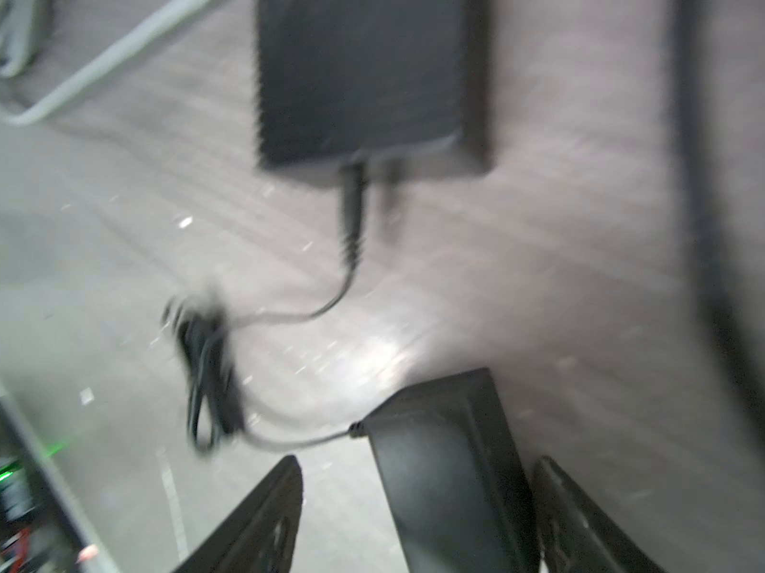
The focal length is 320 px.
Query: How far should you strafe to line up with the black power adapter @ (449,486)? Use a full sentence.
Result: I need to move sideways to line up with the black power adapter @ (449,486), and the move is 0.9cm to the right.
Query: How far into the scene is the black power adapter @ (449,486), counting from the camera? Use a full sentence.
Result: In camera coordinates, the black power adapter @ (449,486) has a depth of 8.1cm.
